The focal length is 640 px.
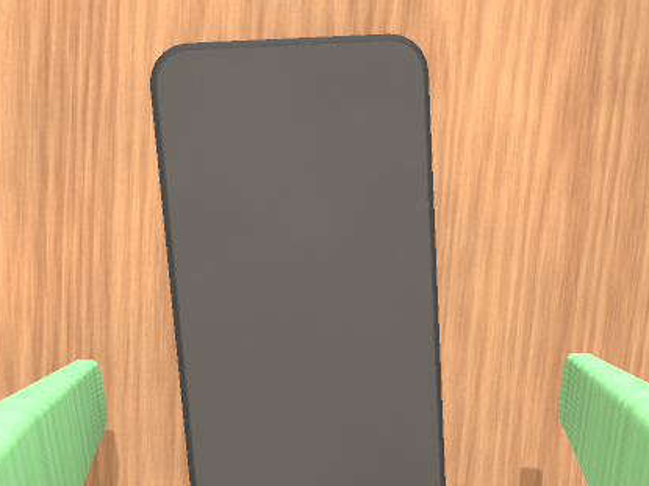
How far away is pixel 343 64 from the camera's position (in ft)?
0.52

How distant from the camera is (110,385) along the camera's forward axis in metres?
0.17

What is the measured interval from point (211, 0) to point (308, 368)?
0.10 metres

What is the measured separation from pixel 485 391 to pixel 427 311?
1.30 inches

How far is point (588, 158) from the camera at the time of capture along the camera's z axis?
175mm

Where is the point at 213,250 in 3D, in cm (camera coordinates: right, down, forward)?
(-2.7, 0.2, 15.9)

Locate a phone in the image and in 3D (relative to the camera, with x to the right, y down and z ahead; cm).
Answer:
(304, 286), at (-0.5, 1.1, 16.3)

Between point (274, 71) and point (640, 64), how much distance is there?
0.10 m

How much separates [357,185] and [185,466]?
0.09m

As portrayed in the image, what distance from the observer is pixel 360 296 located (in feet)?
0.54

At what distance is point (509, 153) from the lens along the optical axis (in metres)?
0.17

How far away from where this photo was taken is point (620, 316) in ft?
0.60

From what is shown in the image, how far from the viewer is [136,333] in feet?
0.55

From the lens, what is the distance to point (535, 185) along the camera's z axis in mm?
174

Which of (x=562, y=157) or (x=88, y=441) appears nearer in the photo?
(x=88, y=441)

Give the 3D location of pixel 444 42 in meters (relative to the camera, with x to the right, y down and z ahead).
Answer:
(0.031, -0.052, 0.167)
